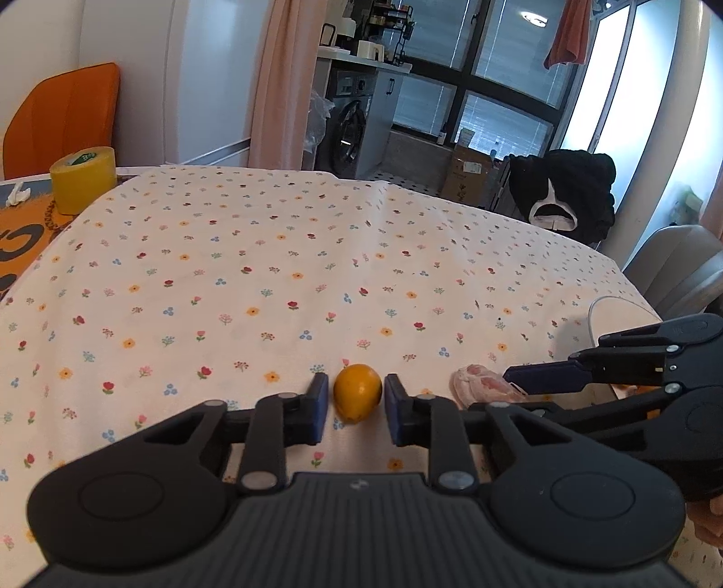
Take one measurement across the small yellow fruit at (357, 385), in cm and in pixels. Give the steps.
Actual span ≈ 2.8 cm
Opposite edges: (357, 364), (357, 421)
Apparent span = 421 − 364 = 57 px
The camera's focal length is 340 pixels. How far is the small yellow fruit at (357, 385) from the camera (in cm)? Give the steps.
Distance = focal length × actual span ÷ apparent span = 340 × 2.8 ÷ 57 = 16.7 cm
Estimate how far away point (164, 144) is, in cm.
66.9
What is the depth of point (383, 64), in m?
1.587
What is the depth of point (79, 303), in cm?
15.0
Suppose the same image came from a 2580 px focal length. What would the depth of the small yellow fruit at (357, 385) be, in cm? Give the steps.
Distance = focal length × actual span ÷ apparent span = 2580 × 2.8 ÷ 57 = 126.7 cm
